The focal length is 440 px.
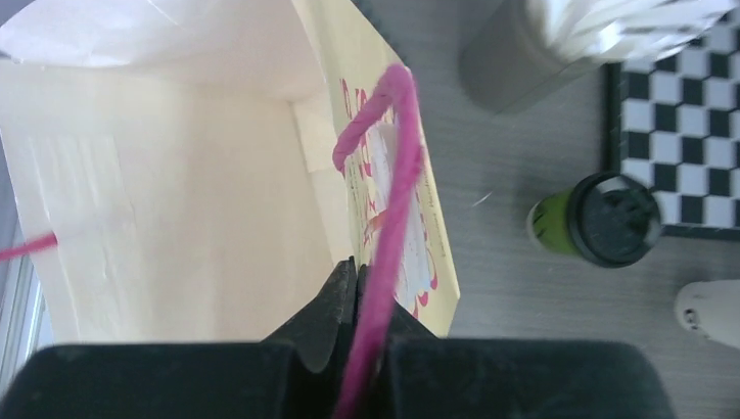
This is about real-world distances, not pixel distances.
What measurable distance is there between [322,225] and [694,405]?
49.6cm

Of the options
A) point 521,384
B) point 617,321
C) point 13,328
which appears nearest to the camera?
point 521,384

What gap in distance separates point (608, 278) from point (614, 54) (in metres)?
0.296

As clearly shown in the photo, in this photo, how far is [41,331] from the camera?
0.433 metres

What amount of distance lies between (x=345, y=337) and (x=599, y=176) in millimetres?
392

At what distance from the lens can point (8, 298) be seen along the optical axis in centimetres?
43.7

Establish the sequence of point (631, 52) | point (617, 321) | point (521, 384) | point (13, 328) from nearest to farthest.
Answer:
point (521, 384), point (631, 52), point (13, 328), point (617, 321)

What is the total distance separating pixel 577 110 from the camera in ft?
1.752

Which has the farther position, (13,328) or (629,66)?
(629,66)

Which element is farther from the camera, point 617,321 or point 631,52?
point 617,321

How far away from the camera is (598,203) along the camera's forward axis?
401mm

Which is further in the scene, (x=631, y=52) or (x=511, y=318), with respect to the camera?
(x=511, y=318)

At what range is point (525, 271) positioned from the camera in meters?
0.508

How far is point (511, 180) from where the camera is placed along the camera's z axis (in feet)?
1.691

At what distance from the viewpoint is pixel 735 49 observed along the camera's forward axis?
21.56 inches

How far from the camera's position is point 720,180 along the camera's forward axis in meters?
0.529

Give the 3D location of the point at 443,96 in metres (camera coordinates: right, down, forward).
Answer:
(0.084, -0.130, 0.512)

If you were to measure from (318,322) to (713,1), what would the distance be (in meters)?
0.375

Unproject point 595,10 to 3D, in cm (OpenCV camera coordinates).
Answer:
(15.7, -13.8, 30.9)

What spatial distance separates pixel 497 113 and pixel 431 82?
0.085 meters

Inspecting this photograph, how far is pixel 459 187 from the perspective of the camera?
506 mm

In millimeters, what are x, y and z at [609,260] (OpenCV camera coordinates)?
(216, 46, 398)

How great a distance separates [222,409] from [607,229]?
43.3cm
